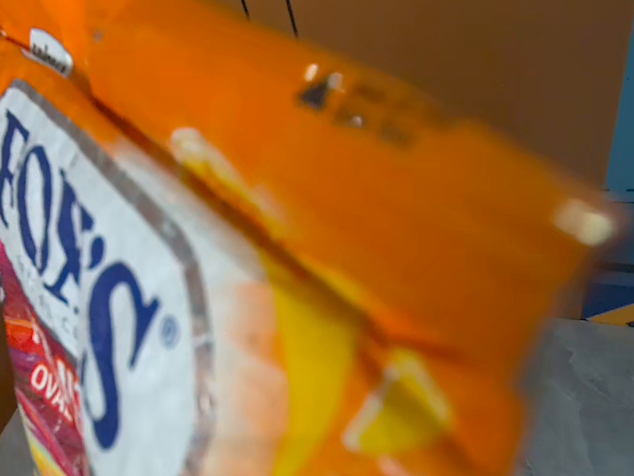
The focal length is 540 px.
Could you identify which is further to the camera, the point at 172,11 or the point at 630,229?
the point at 630,229

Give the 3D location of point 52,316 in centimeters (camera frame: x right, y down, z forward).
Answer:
(-4.4, 1.2, 8.0)

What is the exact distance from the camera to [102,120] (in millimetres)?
79

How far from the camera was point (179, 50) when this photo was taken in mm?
76

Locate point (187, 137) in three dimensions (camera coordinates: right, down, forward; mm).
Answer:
(-18, -13, 71)

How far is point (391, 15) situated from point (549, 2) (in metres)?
0.091

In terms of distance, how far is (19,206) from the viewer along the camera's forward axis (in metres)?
0.086

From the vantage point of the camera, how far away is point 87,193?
0.074 metres

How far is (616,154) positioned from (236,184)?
0.438m

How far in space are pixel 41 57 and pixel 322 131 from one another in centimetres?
6.3

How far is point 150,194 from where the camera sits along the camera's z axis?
2.69 inches

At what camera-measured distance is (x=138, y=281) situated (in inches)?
2.55

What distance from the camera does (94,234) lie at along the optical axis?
0.071 metres

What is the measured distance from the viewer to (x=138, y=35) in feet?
0.264

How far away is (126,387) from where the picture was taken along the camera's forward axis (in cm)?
6.4

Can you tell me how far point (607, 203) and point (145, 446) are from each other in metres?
0.478

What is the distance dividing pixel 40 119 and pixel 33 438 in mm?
59

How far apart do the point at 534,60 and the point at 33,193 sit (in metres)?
0.389

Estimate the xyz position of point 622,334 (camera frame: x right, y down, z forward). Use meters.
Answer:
(0.258, 0.084, 0.564)
